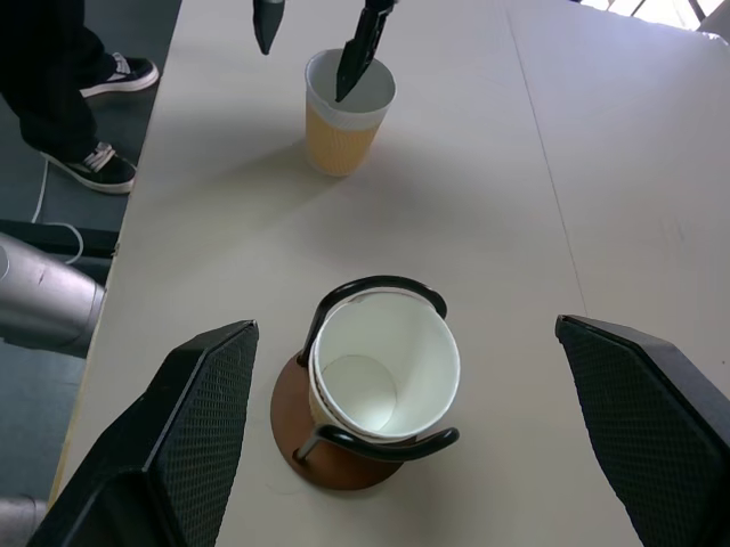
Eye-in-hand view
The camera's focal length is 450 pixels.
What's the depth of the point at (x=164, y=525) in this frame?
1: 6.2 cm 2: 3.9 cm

1

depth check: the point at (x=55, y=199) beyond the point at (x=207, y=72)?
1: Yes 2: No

1

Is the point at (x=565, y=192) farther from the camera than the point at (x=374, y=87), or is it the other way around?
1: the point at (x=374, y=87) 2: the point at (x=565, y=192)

2

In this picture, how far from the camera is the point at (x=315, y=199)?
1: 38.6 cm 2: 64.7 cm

1

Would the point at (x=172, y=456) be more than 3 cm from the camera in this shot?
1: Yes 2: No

1

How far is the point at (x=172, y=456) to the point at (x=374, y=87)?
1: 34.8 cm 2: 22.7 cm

1

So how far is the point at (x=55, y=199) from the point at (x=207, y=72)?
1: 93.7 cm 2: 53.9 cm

1

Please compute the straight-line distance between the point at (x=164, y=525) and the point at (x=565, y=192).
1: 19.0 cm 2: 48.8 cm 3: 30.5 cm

2

